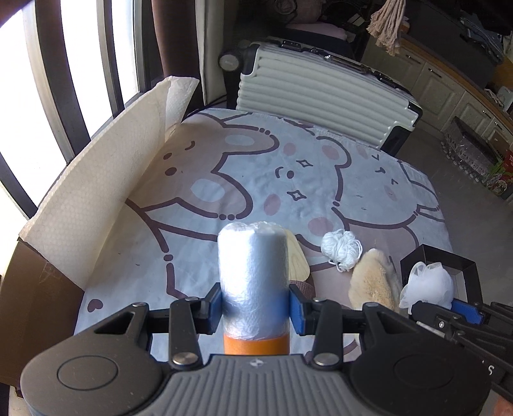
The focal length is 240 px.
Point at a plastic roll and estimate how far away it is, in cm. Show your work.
Pixel: (253, 259)
Edge pixels: (221, 289), (288, 287)
Size in the image = √((288 − 221)² + (289 − 287)²) = 67 px
Actual size ≈ 3.8 cm
Depth = focal length × actual size / size in the image = 240 × 3.8 / 67 = 13.6 cm
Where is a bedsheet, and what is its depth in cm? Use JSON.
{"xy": [228, 165], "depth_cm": 46.7}
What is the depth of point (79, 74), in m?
0.275
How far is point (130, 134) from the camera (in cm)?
33.0
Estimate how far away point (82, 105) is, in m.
0.319
